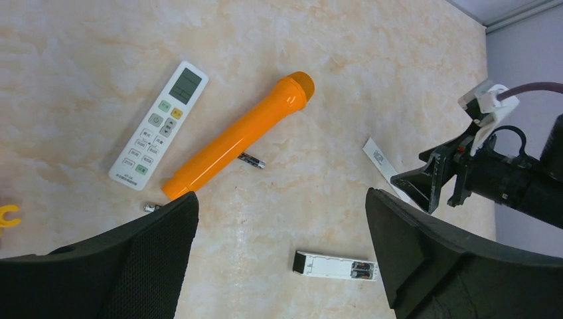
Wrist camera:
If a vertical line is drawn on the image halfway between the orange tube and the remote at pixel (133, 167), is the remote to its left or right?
left
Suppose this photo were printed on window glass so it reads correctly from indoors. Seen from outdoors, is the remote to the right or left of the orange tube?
right
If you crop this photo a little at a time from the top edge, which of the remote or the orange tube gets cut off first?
the orange tube
